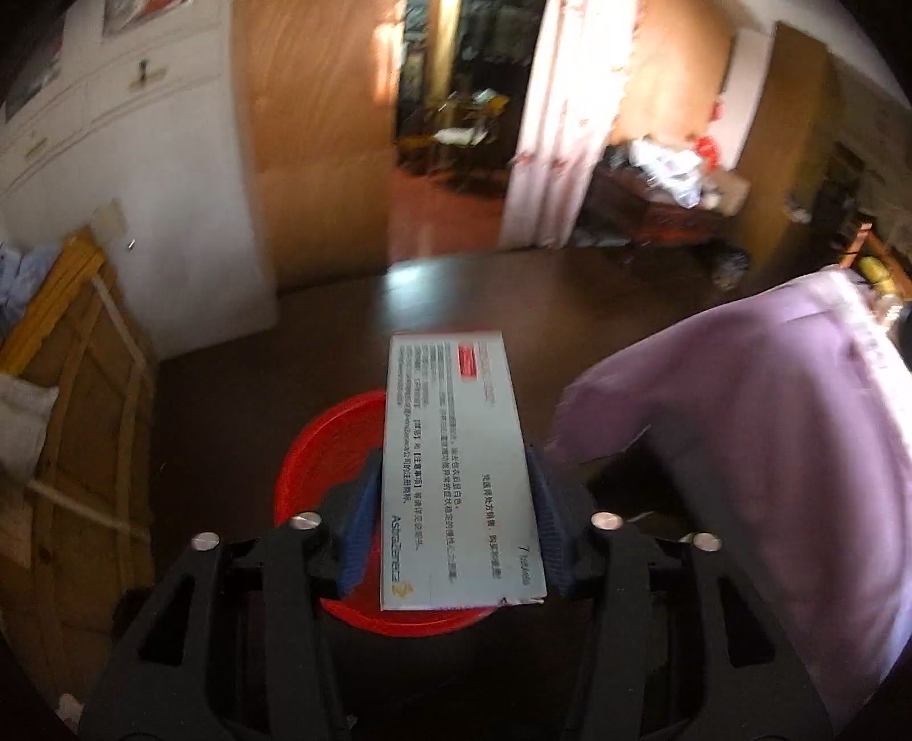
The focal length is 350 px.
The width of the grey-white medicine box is 4.6 centimeters.
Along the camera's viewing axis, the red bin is 28.3 centimeters out.
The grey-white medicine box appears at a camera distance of 10.3 centimeters.
